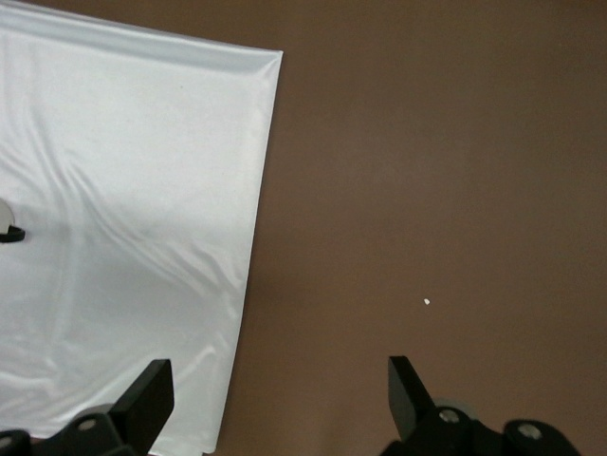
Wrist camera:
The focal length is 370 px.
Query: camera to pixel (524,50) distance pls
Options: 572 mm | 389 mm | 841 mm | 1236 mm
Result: 572 mm
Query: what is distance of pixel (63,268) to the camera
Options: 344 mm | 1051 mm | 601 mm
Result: 601 mm
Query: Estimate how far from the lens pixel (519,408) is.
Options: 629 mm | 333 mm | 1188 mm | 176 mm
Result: 629 mm
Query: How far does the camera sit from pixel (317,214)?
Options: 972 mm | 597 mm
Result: 597 mm
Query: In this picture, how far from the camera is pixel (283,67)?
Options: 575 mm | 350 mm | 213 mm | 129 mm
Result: 575 mm
